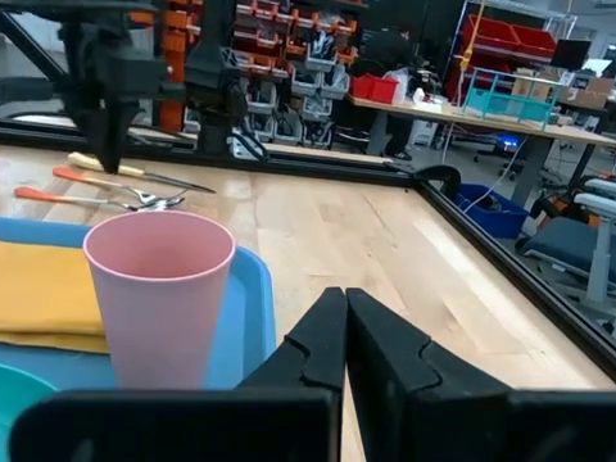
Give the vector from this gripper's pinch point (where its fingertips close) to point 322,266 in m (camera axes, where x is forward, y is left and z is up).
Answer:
(0.333, -0.007, -0.019)

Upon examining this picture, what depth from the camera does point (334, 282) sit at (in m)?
0.418

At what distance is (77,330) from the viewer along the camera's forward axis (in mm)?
285

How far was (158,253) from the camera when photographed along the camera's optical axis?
0.260 meters

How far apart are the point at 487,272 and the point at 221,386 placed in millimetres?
353

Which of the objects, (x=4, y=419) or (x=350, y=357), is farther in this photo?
(x=4, y=419)

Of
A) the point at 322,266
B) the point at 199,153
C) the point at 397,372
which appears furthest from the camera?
the point at 199,153

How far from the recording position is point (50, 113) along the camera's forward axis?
0.699m

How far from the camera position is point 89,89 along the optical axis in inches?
14.90

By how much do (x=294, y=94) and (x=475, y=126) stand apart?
3.451 ft

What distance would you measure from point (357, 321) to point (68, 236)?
37.6 cm

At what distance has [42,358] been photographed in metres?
0.270

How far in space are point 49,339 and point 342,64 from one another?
2.036 meters

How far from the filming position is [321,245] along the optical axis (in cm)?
48.3

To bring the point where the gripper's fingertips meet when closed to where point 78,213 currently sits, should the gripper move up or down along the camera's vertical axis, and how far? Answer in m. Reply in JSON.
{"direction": "up", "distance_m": 0.038}

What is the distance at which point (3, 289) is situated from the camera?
0.310 m

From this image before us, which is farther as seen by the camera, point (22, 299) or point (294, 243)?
point (294, 243)

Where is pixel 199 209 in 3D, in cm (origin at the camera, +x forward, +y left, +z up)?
(50.7, 13.3, 2.6)

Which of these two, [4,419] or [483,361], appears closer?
[4,419]

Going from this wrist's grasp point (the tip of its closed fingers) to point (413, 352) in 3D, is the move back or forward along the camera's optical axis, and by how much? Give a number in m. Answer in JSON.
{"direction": "back", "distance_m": 0.041}

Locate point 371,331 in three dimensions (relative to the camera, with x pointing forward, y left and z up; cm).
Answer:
(7.7, -1.2, -1.9)

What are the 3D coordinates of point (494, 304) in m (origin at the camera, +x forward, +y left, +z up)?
(0.436, -0.195, -0.077)

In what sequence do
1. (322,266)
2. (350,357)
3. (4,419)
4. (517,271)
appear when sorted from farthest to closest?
(517,271)
(322,266)
(4,419)
(350,357)

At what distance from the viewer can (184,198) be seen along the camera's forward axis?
0.527 m

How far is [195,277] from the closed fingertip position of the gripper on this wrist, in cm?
11.8

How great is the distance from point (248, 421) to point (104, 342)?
29.6 cm

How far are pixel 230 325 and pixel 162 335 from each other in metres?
0.114
